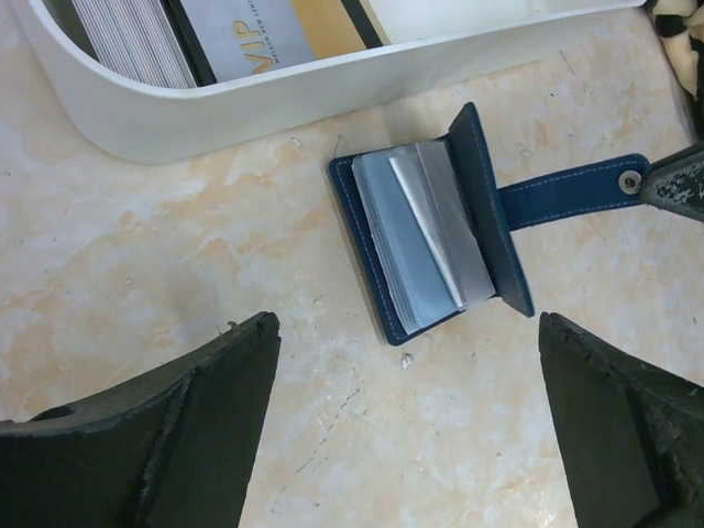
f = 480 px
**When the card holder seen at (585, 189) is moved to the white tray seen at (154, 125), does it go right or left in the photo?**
left

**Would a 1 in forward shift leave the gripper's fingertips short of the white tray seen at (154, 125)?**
yep

